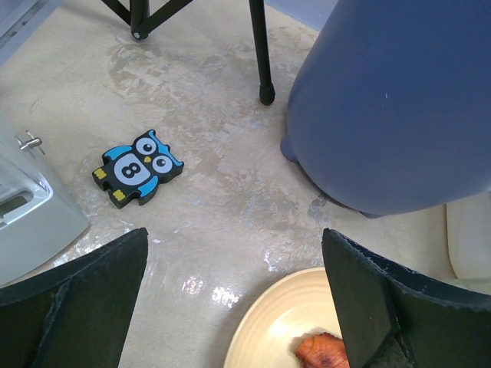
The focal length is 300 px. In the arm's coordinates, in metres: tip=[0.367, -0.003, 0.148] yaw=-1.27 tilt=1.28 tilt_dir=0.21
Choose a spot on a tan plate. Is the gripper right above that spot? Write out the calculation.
Tan plate: at (295, 308)
Where the gripper would land: (195, 272)
Offset right in the image ≈ 0.092 m
Offset up in the image ≈ -0.030 m
Image right, in the arm's axes = (cos(yaw), sin(yaw)) = (cos(-1.27), sin(-1.27)) = (0.296, -0.955)
Image up, in the arm's axes = (-sin(yaw), cos(yaw)) = (0.955, 0.296)
Move = offset right × image right + offset up × image up = 0.092 × (0.296, -0.955) + (-0.030) × (0.955, 0.296) = (-0.001, -0.097) m
Target = tip + move = (0.367, -0.003) + (-0.001, -0.097) = (0.366, -0.100) m
Distance to move = √((-0.001)² + (-0.097)²) = 0.097 m
Lined up (within 0.02 m)? 0.097 ≥ 0.02, so no
